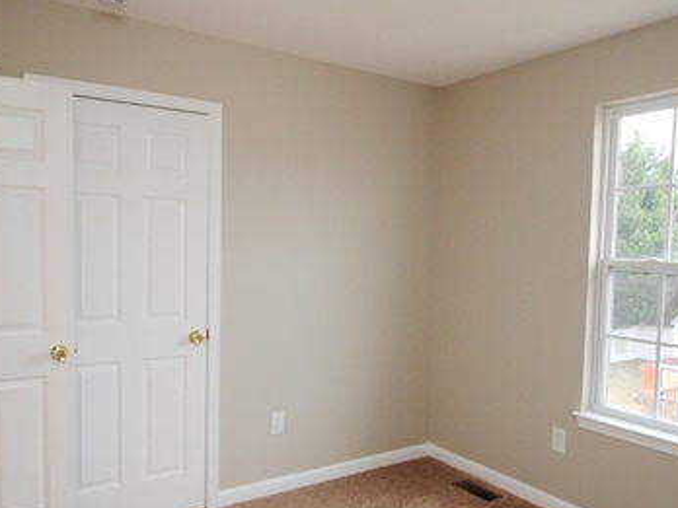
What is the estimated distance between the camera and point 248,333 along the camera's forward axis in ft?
10.5

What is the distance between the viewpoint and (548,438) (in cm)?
317

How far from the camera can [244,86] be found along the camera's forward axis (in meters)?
3.15

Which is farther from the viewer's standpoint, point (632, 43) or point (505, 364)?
point (505, 364)

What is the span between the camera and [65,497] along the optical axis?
8.15ft

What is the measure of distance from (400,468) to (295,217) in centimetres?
177

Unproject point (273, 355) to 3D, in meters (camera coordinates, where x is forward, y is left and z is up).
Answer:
(3.29, 0.37, -0.58)

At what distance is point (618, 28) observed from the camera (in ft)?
9.31

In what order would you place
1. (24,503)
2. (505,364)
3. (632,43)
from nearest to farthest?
(24,503) → (632,43) → (505,364)

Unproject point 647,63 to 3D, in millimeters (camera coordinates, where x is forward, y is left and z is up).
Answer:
(2798, -1436, 881)

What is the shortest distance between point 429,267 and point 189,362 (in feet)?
5.80

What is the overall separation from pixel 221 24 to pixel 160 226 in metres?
1.03

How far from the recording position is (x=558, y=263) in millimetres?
3166

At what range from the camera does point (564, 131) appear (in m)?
3.16

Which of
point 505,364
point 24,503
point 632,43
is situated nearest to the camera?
point 24,503

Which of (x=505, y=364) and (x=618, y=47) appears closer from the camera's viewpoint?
(x=618, y=47)

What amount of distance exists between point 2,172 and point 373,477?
2615 millimetres

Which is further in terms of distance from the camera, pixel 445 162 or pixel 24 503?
pixel 445 162

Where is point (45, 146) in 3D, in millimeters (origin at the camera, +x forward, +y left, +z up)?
(2447, 1227, 442)

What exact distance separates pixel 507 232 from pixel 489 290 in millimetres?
371

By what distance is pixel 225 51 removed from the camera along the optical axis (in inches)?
122

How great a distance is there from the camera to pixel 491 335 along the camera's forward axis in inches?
139

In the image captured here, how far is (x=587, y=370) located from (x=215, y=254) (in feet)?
6.69
